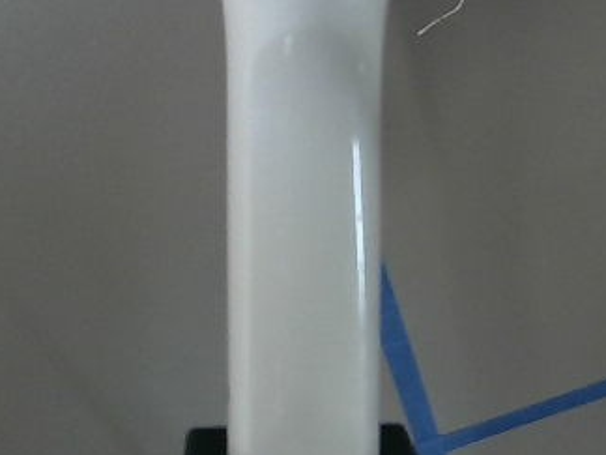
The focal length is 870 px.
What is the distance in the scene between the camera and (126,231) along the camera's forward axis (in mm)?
268

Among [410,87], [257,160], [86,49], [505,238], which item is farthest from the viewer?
[505,238]

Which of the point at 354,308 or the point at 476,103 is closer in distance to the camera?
the point at 354,308

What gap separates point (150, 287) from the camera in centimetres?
28.3

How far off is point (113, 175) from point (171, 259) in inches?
1.48

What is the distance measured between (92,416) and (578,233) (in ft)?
0.598

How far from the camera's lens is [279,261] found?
0.432 feet

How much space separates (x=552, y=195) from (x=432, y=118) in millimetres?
56

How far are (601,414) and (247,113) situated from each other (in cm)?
28.4

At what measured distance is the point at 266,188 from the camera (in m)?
0.131

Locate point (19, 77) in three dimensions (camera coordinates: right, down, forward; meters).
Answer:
(-0.077, -0.041, 0.230)

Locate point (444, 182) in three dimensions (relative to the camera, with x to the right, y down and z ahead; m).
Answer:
(0.045, -0.015, 0.281)

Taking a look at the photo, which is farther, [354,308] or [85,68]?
[85,68]

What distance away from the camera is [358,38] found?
0.435ft

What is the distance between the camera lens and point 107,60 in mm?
233

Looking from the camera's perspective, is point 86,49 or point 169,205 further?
point 169,205

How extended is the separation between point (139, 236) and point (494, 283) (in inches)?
4.98

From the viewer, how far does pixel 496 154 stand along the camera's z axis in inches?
11.00

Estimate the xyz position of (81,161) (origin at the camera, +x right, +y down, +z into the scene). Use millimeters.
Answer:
(-65, -19, 250)

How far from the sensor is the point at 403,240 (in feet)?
0.959

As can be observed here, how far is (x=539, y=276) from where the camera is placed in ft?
1.036

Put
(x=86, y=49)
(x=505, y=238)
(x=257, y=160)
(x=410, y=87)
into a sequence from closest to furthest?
(x=257, y=160), (x=86, y=49), (x=410, y=87), (x=505, y=238)
